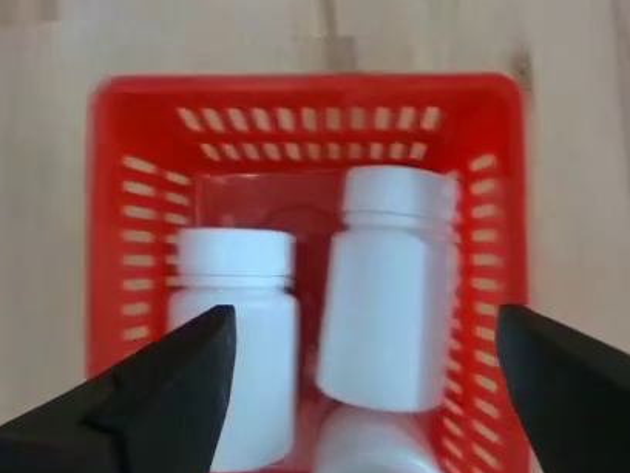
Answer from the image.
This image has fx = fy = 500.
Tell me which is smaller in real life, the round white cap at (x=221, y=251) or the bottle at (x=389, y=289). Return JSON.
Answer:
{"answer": "round white cap"}
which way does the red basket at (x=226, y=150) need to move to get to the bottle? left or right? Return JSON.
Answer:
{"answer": "right"}
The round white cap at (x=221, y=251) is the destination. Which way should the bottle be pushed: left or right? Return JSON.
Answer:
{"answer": "left"}
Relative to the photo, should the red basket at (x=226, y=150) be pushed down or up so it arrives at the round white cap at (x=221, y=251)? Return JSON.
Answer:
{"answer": "down"}
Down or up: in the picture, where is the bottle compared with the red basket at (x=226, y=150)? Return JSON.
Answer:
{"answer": "down"}
